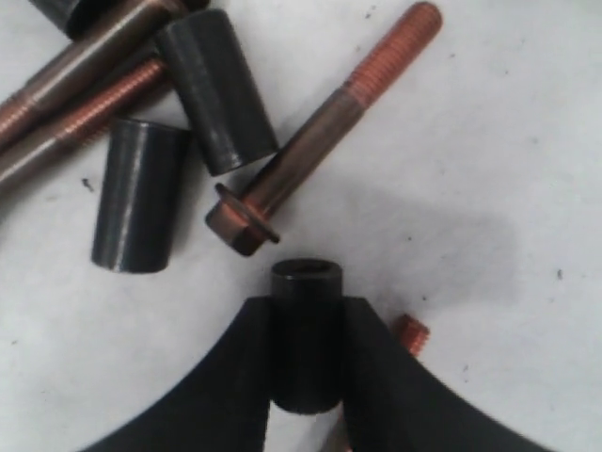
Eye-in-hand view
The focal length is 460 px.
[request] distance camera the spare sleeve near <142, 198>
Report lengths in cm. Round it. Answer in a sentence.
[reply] The spare sleeve near <142, 198> lies at roughly 10 cm from the camera.
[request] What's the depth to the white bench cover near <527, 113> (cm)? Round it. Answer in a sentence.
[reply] The range from the camera to the white bench cover near <527, 113> is 12 cm.
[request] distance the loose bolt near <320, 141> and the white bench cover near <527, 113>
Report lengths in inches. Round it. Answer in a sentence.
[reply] The distance separating the loose bolt near <320, 141> and the white bench cover near <527, 113> is roughly 2 in.
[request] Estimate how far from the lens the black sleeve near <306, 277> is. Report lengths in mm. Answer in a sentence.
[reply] The depth of the black sleeve near <306, 277> is 104 mm.
